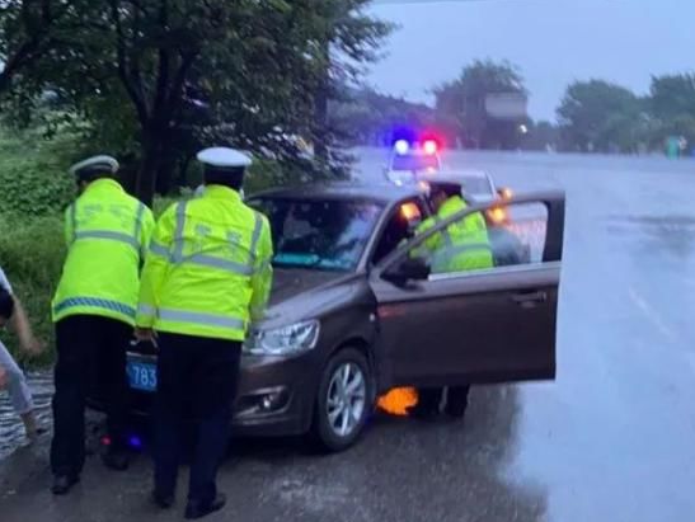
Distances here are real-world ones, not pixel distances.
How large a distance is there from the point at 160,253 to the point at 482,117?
71.6 metres

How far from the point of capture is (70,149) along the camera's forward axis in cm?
2353

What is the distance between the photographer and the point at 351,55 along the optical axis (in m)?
18.9

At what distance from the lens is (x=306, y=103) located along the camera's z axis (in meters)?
16.4

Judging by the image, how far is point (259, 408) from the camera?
23.7ft

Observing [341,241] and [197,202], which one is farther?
[341,241]

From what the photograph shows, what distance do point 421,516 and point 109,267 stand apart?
2029 millimetres

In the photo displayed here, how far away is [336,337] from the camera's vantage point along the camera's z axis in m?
7.53

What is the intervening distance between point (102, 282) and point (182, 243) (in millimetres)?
614

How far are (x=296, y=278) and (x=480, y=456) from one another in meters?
1.53

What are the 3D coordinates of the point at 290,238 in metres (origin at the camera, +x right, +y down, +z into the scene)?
(-0.38, -0.15, 8.70)

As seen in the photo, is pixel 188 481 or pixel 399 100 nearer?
pixel 188 481

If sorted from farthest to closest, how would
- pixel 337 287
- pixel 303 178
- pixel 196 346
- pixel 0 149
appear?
pixel 0 149 → pixel 303 178 → pixel 337 287 → pixel 196 346

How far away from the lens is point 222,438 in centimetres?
646

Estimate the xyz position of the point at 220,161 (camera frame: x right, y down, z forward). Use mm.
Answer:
(-623, -486, 6457)

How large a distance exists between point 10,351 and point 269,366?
384 cm

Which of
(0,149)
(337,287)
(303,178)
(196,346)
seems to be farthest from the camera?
(0,149)

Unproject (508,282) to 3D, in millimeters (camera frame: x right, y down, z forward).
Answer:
(1028, 139, 8474)

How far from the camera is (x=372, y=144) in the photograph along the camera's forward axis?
2620 centimetres

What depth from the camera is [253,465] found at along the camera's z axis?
7.45 meters

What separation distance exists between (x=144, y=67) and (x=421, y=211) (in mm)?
5964

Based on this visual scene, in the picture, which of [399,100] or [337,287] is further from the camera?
[399,100]

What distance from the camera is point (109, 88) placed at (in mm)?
13296
